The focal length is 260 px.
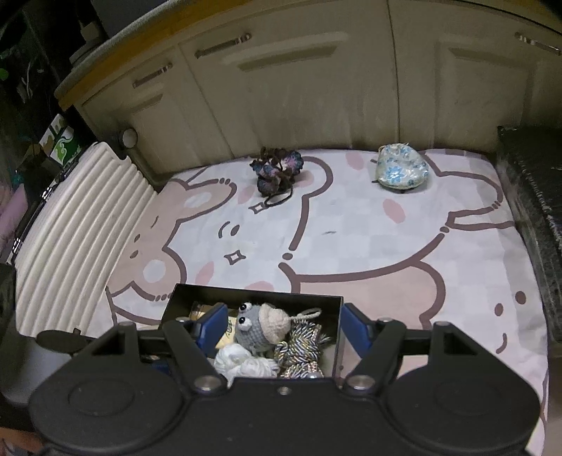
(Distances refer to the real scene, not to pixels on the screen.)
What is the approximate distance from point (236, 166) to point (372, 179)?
271 mm

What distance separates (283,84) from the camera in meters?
0.380

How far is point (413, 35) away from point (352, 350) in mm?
428

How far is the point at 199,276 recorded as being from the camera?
14.68 inches

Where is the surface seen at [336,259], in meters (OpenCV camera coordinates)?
(0.064, 0.021, 0.332)

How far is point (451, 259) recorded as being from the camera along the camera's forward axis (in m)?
0.286

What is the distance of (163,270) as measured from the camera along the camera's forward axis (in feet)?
1.322

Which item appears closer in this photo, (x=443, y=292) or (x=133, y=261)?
(x=443, y=292)

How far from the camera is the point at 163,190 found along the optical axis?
1.882ft

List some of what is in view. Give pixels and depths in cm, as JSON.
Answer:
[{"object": "rabbit-print cloth", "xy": [352, 228], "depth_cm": 35.6}, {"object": "dark flower scrunchie", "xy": [276, 170], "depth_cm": 41.5}, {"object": "blue floral pouch", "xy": [401, 169], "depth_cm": 36.5}]

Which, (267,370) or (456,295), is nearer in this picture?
(267,370)

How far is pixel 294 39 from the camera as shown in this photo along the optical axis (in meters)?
0.306

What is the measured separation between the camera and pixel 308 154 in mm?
472

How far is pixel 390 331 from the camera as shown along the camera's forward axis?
0.084m

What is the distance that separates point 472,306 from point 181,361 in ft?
1.009

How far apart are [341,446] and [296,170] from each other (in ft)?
1.378

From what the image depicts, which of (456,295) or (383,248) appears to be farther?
(383,248)

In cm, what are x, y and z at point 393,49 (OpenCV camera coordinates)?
(15.8, -28.7, 28.5)
